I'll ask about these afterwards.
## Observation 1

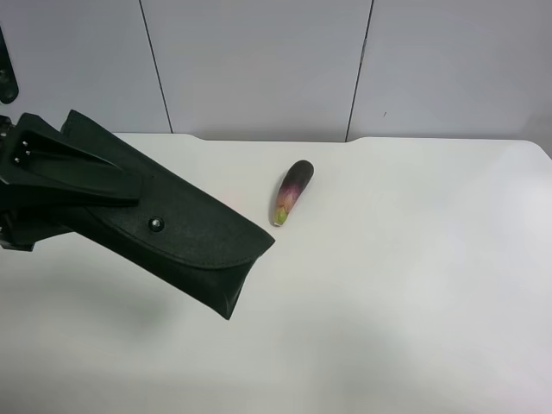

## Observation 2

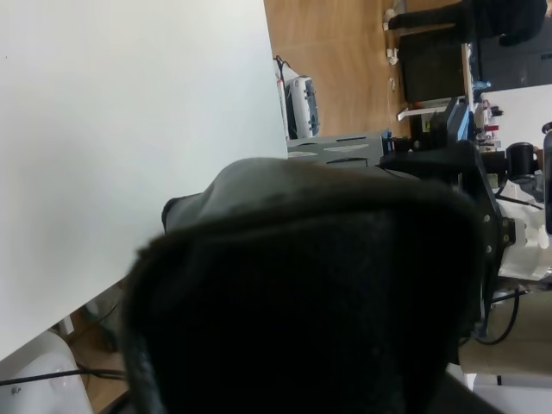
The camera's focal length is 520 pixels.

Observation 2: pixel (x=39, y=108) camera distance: 15.1 inches
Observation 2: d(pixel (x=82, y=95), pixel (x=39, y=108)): 1.8 inches
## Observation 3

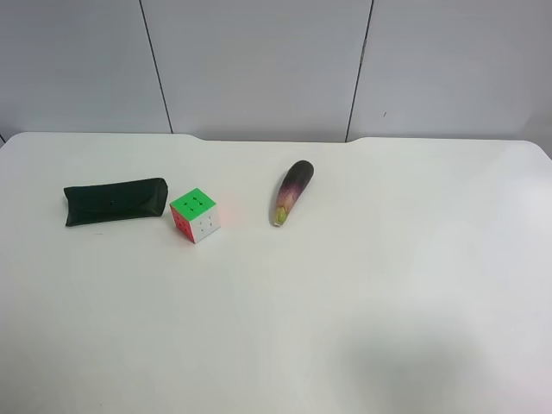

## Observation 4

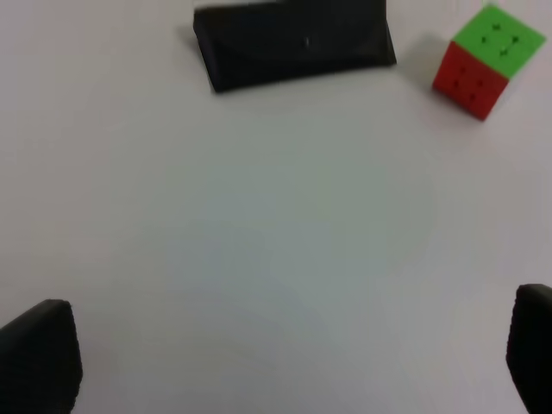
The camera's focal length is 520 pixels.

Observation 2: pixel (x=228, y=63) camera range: 25.4 inches
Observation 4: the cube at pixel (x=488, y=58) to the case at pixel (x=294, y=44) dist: 5.5 inches
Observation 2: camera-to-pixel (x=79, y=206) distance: 16.3 inches
